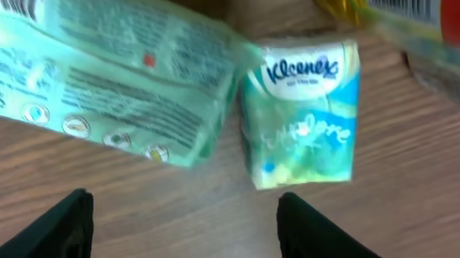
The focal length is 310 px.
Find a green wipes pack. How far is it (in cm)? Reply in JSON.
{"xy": [102, 69], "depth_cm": 12.6}
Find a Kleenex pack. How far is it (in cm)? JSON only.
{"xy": [304, 111], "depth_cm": 13.5}
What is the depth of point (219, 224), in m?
0.207
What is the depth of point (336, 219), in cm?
21.2
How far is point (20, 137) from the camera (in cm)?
16.8
